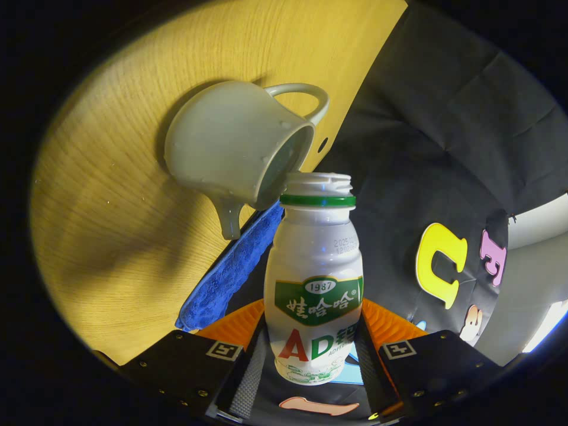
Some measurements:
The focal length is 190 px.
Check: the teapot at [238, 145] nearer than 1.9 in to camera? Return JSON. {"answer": false}
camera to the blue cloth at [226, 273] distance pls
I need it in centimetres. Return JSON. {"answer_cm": 25.3}
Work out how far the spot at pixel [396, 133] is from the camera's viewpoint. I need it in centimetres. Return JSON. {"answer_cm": 52.5}
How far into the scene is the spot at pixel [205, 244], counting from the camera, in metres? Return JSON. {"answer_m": 0.205}
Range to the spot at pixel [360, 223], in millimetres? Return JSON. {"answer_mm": 509}
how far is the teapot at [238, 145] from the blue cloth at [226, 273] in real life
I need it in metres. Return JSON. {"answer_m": 0.229}
